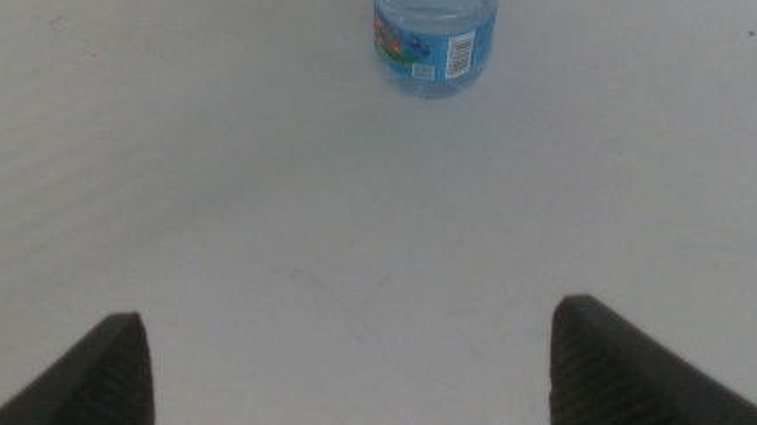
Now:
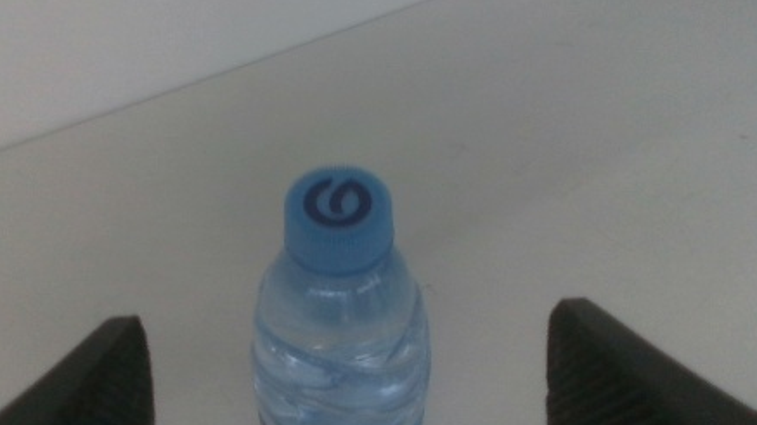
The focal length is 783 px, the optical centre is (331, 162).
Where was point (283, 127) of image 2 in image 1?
out of view
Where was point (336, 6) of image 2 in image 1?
out of view
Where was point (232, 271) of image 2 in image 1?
out of view
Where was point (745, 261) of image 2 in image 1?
out of view
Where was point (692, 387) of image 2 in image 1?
on the gripper
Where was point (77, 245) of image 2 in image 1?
out of view
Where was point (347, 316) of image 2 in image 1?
out of view
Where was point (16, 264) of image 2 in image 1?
out of view
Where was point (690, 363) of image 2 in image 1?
out of view
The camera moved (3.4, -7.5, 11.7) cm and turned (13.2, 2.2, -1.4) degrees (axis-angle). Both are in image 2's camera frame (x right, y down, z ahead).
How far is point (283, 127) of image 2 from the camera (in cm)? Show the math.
In image 1: out of view, so can't triangulate
Estimated depth ~ 50.1 cm
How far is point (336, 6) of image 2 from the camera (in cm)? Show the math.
In image 1: out of view, so can't triangulate
Estimated depth ~ 51.8 cm
